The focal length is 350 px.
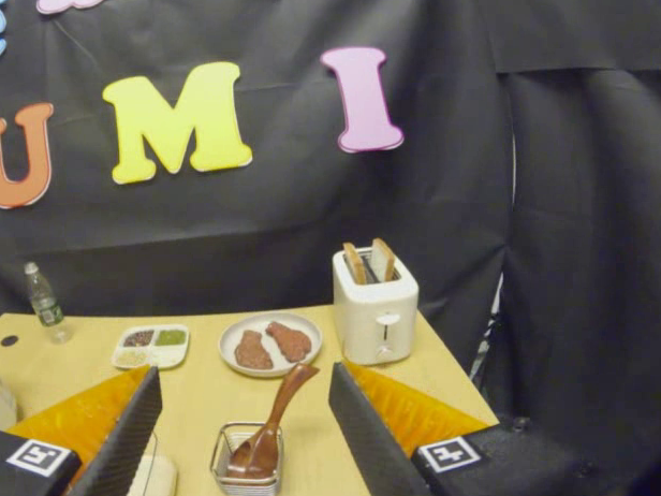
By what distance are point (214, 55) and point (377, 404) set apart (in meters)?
0.921

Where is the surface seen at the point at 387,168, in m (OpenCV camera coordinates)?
(0.156, -0.229, 0.867)

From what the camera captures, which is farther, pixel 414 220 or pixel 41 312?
pixel 414 220

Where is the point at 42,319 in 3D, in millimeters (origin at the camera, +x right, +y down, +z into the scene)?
(-620, 195, 552)

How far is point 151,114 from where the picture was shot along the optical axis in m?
0.719

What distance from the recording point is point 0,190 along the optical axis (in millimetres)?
622

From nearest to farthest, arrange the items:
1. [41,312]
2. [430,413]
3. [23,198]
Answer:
[430,413]
[41,312]
[23,198]

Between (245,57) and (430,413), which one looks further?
(245,57)

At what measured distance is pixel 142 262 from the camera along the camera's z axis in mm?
788

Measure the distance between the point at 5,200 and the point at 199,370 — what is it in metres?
0.781

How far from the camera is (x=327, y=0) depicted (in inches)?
28.68

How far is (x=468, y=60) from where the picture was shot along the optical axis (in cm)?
83.3

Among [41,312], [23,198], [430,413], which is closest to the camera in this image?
[430,413]

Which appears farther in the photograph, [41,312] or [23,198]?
[23,198]

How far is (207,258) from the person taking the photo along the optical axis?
823 mm

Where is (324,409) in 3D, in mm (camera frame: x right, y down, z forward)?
(6, 279, 480)

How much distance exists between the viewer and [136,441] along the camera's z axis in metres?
0.089

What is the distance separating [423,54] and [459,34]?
184 mm

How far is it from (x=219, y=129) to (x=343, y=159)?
31.9 cm

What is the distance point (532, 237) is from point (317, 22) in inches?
35.53

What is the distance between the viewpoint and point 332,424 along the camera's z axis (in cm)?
44.9

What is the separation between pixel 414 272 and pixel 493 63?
77.5 centimetres

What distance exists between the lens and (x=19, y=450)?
44 millimetres
